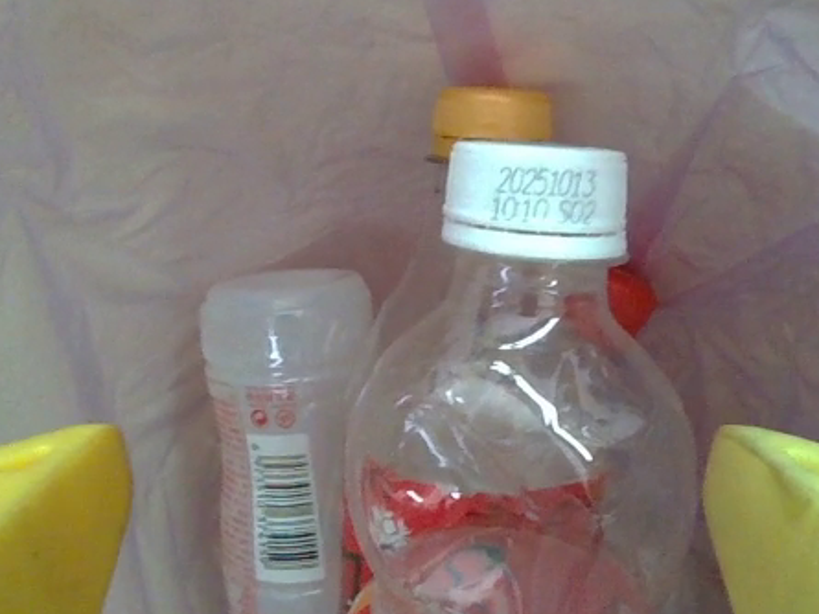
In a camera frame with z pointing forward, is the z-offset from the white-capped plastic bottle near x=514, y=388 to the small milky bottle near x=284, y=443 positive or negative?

positive

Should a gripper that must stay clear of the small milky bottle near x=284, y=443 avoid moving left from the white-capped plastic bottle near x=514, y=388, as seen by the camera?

yes

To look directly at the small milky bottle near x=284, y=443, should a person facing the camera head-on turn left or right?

right

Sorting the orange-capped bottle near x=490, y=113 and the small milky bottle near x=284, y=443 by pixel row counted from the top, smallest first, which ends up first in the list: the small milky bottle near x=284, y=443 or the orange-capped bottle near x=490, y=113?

the orange-capped bottle

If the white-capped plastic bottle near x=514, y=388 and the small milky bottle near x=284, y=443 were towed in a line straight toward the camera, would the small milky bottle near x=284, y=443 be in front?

no

